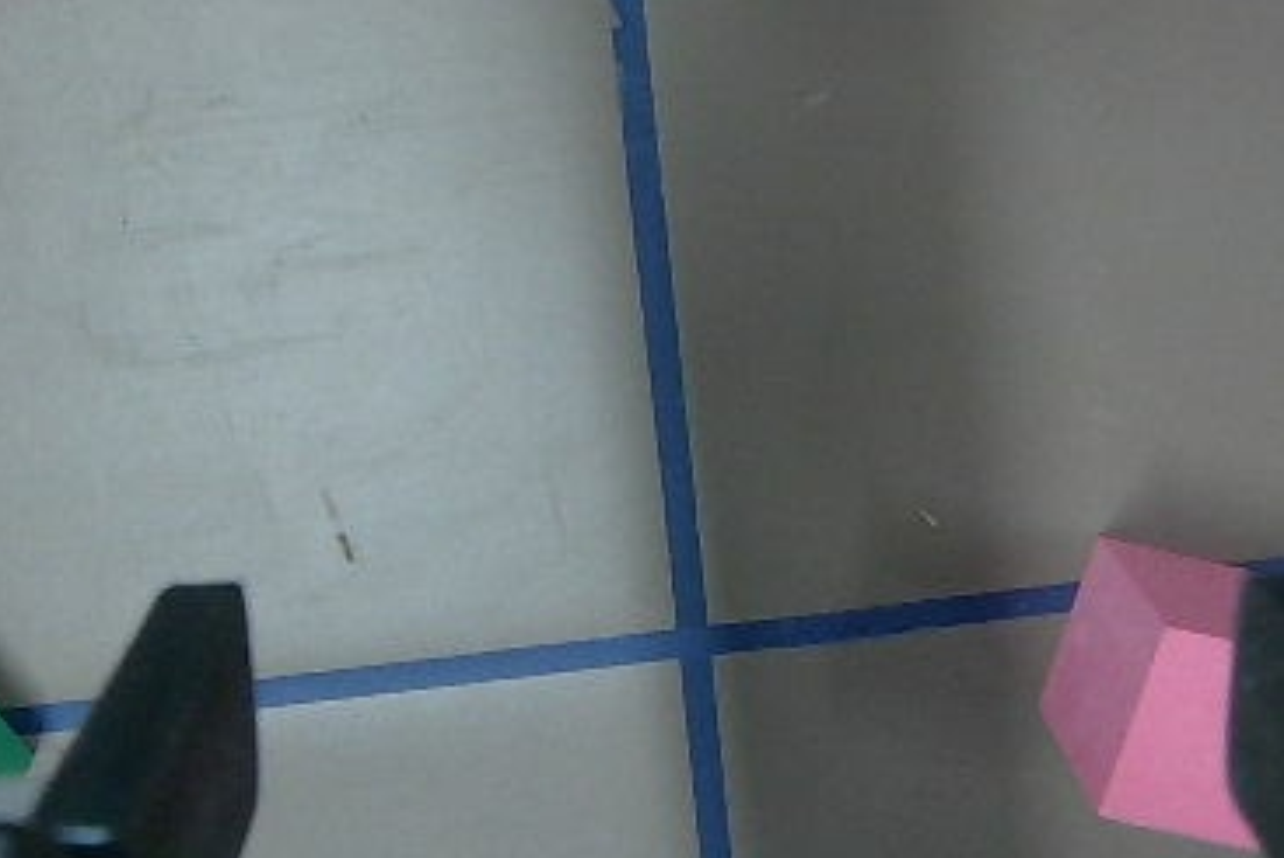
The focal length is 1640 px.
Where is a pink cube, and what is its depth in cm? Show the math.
Location: (1135, 705)
Endpoints: (1140, 543), (1151, 826)
Apparent size = sqrt((1151 - 1140)^2 + (826 - 543)^2) = 283 px
True size ≈ 8.1 cm
Distance = focal length * true size / apparent size = 1640 * 8.1 / 283 = 46.9 cm
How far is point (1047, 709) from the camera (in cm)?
50.4
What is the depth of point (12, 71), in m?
0.461
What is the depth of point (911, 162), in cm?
47.4
